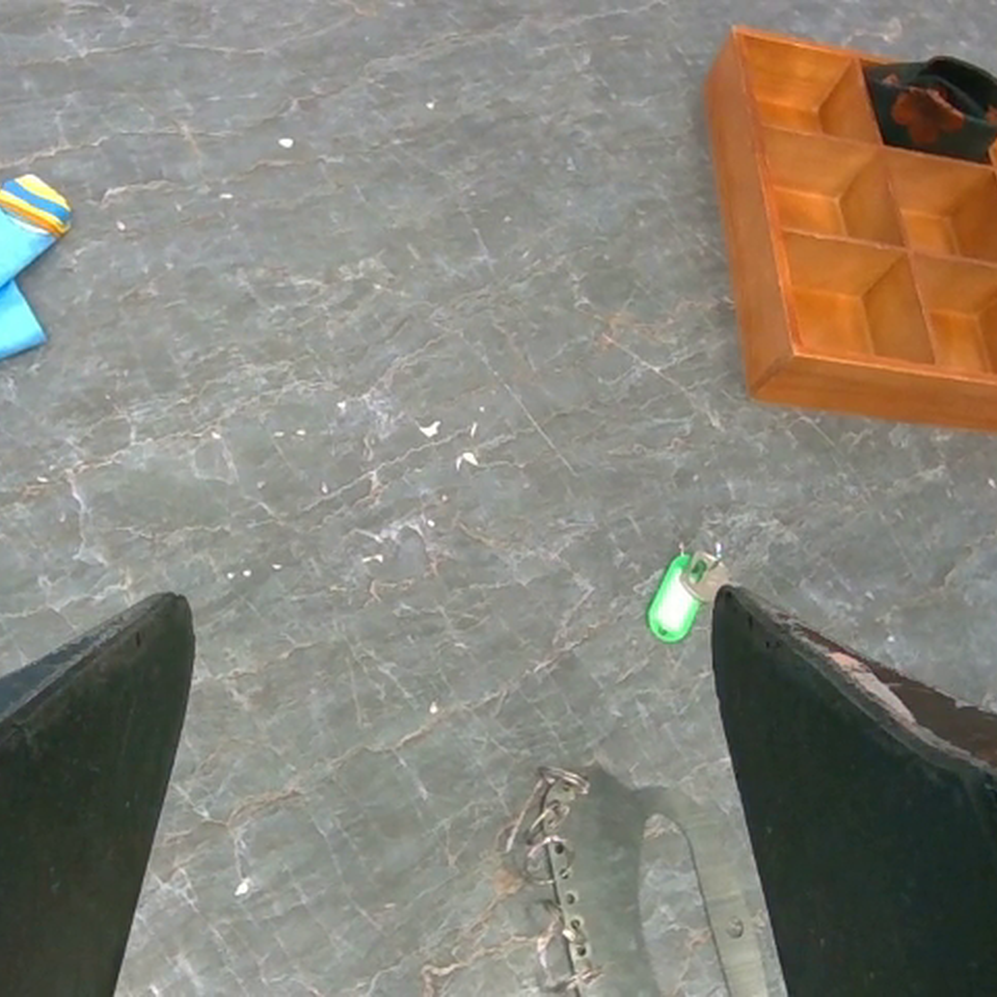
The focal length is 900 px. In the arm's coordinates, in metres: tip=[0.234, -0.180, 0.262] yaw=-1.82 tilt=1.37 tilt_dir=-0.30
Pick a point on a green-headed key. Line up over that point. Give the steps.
Green-headed key: at (678, 599)
Spot straight below the gripper: (325, 828)
Gap right in the picture: about 0.165 m
Gap up in the picture: about 0.109 m
Picture right, in the arm's axes = (cos(yaw), sin(yaw)) = (cos(-1.82), sin(-1.82)) = (-0.247, -0.969)
Picture up, in the arm's axes = (-sin(yaw), cos(yaw)) = (0.969, -0.247)
Move = gap right * picture right + gap up * picture up = 0.165 * (-0.247, -0.969) + 0.109 * (0.969, -0.247) = (0.065, -0.187) m
New position = tip + move = (0.234, -0.180) + (0.065, -0.187) = (0.299, -0.367) m
Distance to move = sqrt(0.065^2 + (-0.187)^2) = 0.198 m
Lined up before moving (within 0.02 m)? 0.198 >= 0.02, so no
